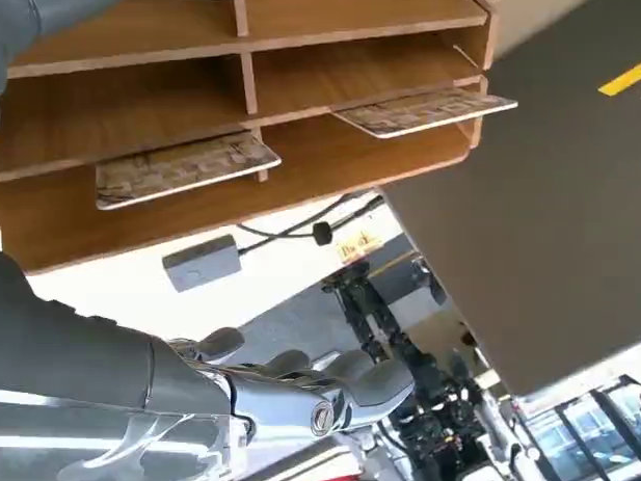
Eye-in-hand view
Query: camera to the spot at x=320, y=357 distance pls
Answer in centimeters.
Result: 359.3 cm
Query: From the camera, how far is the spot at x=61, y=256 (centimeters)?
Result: 15.3 cm
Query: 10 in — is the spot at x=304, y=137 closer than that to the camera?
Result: yes
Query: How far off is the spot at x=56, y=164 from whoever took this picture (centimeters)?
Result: 14.4 cm
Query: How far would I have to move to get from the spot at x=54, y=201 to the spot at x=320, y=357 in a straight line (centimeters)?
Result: 355.9 cm
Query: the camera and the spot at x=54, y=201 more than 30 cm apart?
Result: no
